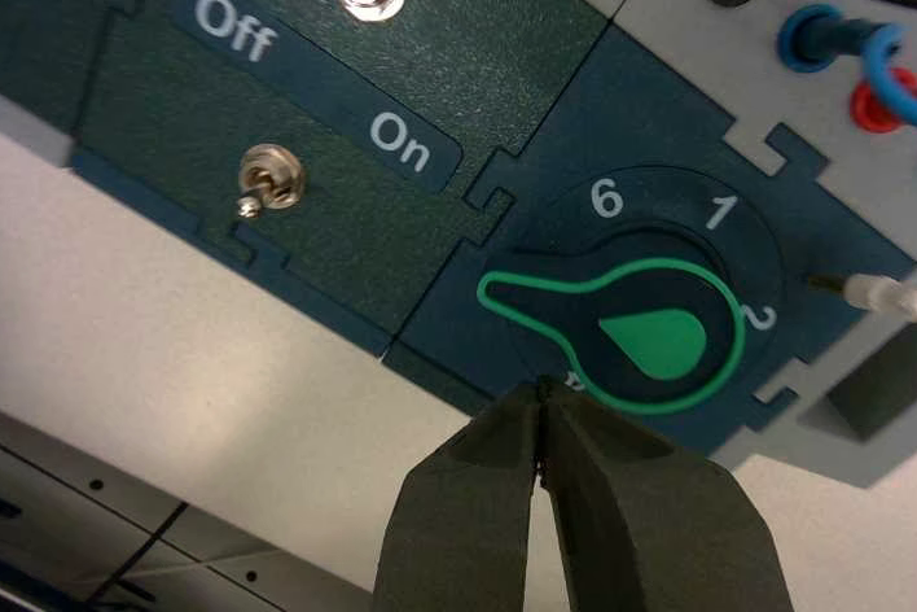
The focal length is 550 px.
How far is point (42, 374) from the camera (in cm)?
28.7
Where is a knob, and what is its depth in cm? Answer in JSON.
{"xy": [633, 335], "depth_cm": 12.9}
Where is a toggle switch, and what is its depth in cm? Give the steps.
Pixel: (271, 179)
Endpoints: (238, 180), (305, 180)
Span in pixels = 305 - 238 = 67 px
Physical span ≈ 1.6 cm
Depth = focal length × physical span / span in pixels = 550 × 1.6 / 67 = 13.1 cm
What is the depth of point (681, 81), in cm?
12.6
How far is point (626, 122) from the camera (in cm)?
13.0
